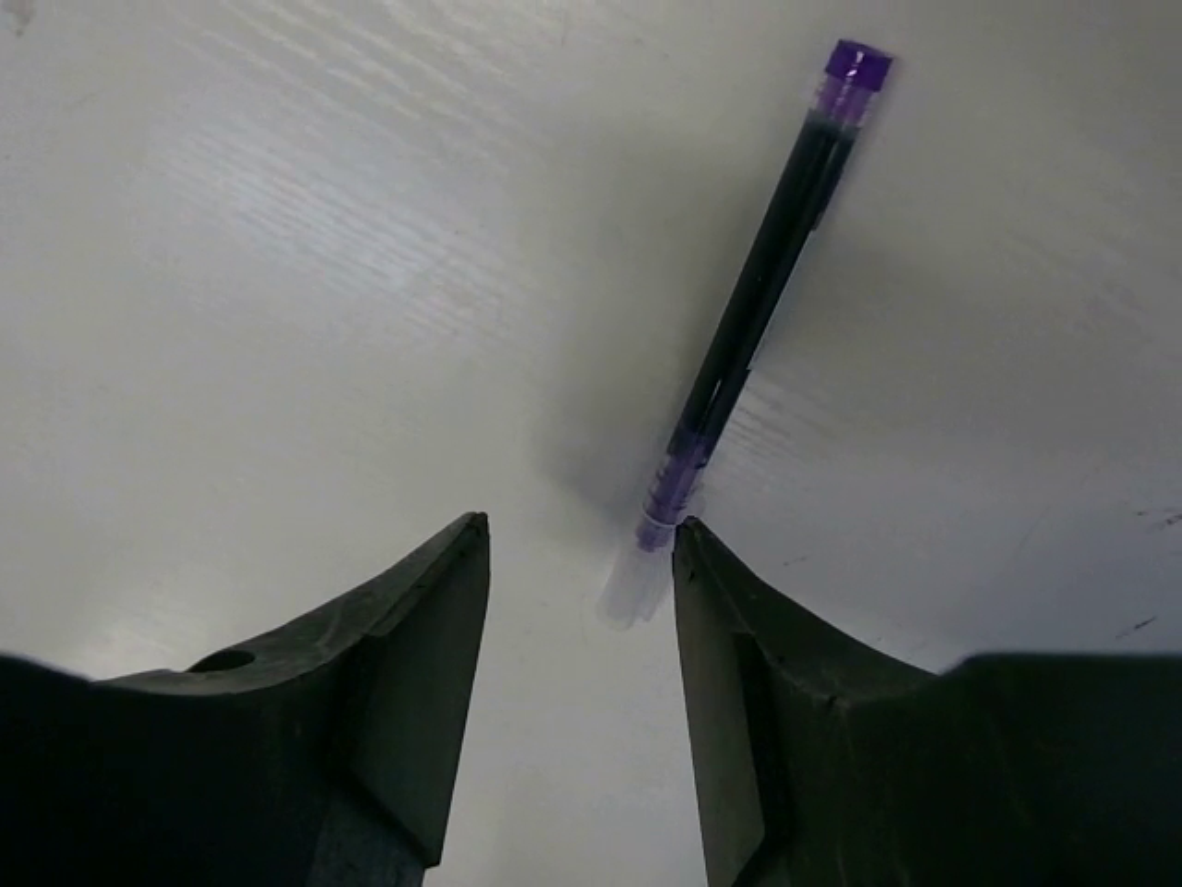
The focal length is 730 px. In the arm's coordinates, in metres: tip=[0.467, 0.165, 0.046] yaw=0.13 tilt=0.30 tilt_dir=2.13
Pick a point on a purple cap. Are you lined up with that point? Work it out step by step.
Purple cap: at (856, 63)
Where the gripper would land: (598, 456)
Offset right in the picture ≈ 0.043 m
Offset up in the picture ≈ 0.085 m
Picture right, in the arm's axes = (cos(yaw), sin(yaw)) = (cos(0.13), sin(0.13)) = (0.992, 0.130)
Picture up, in the arm's axes = (-sin(yaw), cos(yaw)) = (-0.130, 0.992)
Move = offset right * picture right + offset up * picture up = 0.043 * (0.992, 0.130) + 0.085 * (-0.130, 0.992) = (0.032, 0.090) m
Target = tip + move = (0.467, 0.165) + (0.032, 0.090) = (0.499, 0.255) m
Length of the move = sqrt(0.032^2 + 0.090^2) = 0.096 m
Lined up (within 0.02 m)? 0.096 >= 0.02, so no
